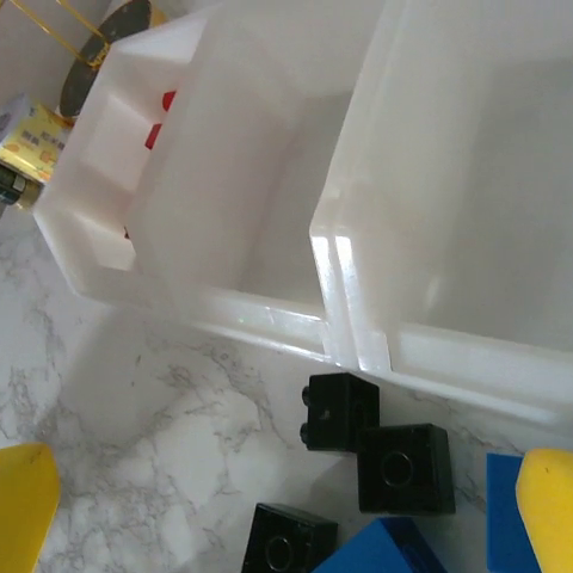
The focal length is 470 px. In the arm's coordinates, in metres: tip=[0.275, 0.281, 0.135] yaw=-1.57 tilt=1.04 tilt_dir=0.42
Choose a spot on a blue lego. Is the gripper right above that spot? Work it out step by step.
Blue lego: at (393, 553)
Where the gripper would land: (447, 499)
Gap right in the picture ≈ -0.018 m
Gap up in the picture ≈ -0.017 m
Picture right, in the arm's axes = (cos(yaw), sin(yaw)) = (cos(-1.57), sin(-1.57)) = (0.001, -1.000)
Picture up, in the arm's axes = (-sin(yaw), cos(yaw)) = (1.000, 0.001)
Move = gap right * picture right + gap up * picture up = -0.018 * (0.001, -1.000) + (-0.017) * (1.000, 0.001) = (-0.017, 0.018) m
New position = tip + move = (0.275, 0.281) + (-0.017, 0.018) = (0.258, 0.299) m
Distance to move = sqrt((-0.017)^2 + 0.018^2) = 0.025 m
Lined up (within 0.02 m)? 0.025 >= 0.02, so no
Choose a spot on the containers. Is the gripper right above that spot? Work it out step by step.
Containers: at (334, 322)
Where the gripper would land: (447, 499)
Gap right in the picture ≈ -0.025 m
Gap up in the picture ≈ 0.062 m
Picture right, in the arm's axes = (cos(yaw), sin(yaw)) = (cos(-1.57), sin(-1.57)) = (0.001, -1.000)
Picture up, in the arm's axes = (-sin(yaw), cos(yaw)) = (1.000, 0.001)
Move = gap right * picture right + gap up * picture up = -0.025 * (0.001, -1.000) + 0.062 * (1.000, 0.001) = (0.062, 0.025) m
New position = tip + move = (0.275, 0.281) + (0.062, 0.025) = (0.337, 0.306) m
Distance to move = sqrt(0.062^2 + 0.025^2) = 0.067 m
Lined up (within 0.02 m)? 0.067 >= 0.02, so no
